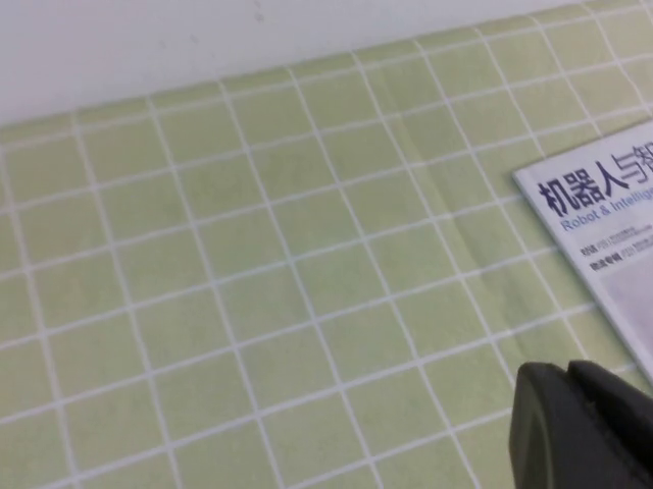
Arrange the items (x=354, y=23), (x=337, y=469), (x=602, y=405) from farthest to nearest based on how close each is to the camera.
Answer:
(x=354, y=23) > (x=337, y=469) > (x=602, y=405)

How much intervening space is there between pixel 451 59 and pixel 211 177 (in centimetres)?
20.9

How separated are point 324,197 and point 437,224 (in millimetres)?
77

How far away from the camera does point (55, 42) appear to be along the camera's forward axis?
36.4 centimetres

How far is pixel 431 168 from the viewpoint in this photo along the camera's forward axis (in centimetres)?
43.1

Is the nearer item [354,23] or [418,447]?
[418,447]

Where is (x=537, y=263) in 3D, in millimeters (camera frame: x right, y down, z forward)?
(138, 6, 401)

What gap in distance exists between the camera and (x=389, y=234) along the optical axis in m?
0.405

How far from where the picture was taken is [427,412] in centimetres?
35.2

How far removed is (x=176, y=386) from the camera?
1.150ft

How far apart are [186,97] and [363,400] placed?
24.8 cm

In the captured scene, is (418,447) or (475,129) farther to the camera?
(475,129)

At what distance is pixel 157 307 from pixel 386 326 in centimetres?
13.9

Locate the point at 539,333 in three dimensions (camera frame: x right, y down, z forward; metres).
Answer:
(0.132, 0.049, 0.378)

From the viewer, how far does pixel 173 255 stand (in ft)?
1.274

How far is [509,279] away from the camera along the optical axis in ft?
1.293

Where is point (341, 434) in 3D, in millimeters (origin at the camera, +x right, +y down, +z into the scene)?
(10, 101, 343)

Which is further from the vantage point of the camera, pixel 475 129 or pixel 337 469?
pixel 475 129

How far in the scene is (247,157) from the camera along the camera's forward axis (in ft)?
1.397

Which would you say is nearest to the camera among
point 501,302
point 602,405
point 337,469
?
point 602,405

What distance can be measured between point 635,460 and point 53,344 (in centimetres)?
34.1

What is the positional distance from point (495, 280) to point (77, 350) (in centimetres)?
25.7

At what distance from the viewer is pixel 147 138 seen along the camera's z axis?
426mm
